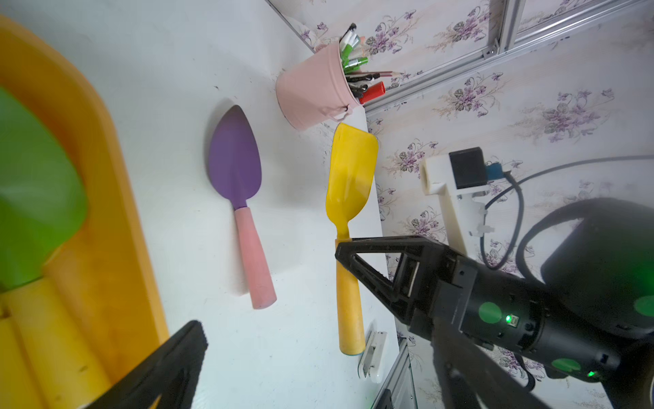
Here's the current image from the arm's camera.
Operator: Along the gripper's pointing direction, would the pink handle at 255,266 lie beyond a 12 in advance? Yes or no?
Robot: no
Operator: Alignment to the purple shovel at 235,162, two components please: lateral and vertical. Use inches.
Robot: left: 4.1 in / up: 0.2 in
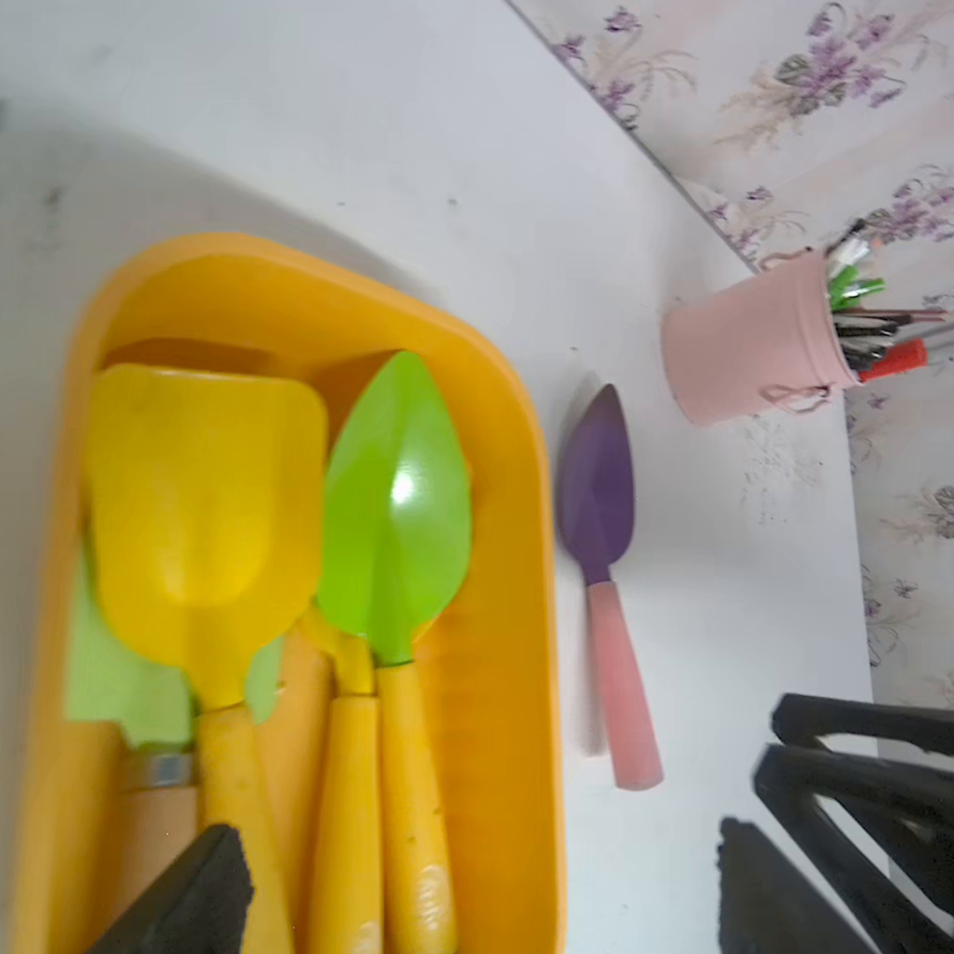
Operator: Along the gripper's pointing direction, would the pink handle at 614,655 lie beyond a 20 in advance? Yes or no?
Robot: no
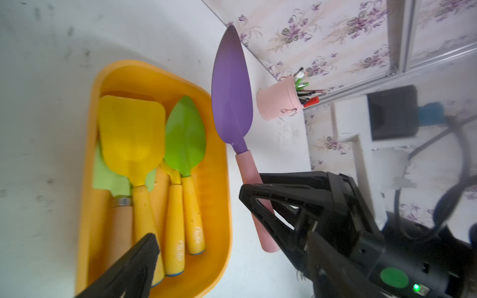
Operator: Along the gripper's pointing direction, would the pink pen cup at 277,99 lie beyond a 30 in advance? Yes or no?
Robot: no
